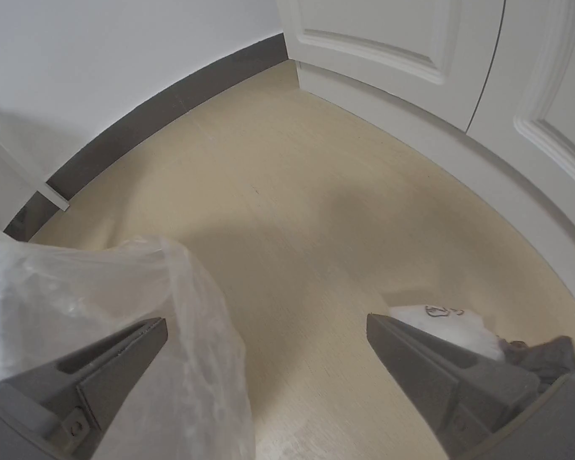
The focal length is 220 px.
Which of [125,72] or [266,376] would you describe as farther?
[125,72]

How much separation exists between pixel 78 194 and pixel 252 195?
1.883ft

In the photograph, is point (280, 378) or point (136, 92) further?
point (136, 92)

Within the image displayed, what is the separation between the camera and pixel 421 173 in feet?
1.047

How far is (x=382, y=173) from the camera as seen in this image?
33.1 cm

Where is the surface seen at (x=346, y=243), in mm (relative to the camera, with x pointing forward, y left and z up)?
(288, -78, -18)

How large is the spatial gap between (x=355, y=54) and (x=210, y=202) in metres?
0.350

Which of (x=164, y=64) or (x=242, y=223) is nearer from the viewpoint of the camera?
(x=242, y=223)

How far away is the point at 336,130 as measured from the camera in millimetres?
396

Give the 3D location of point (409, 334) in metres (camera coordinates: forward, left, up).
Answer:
(0.074, -0.047, -0.040)

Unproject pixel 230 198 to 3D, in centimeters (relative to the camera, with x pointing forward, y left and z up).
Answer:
(35.6, 9.5, 5.2)

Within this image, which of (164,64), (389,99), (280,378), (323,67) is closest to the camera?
(280,378)

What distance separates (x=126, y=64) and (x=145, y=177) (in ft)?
0.988

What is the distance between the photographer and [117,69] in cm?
34.5

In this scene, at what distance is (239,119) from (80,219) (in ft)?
1.586

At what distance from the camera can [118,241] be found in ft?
1.156

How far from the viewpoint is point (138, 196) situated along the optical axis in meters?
0.402

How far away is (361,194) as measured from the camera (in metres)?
0.319

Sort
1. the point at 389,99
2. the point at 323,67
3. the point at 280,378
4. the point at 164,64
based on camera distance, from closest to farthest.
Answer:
the point at 280,378 → the point at 389,99 → the point at 323,67 → the point at 164,64

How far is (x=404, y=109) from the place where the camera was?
299 mm

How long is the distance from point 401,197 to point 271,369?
0.289m

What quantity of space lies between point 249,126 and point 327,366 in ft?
1.521

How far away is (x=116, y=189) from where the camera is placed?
1.421 feet
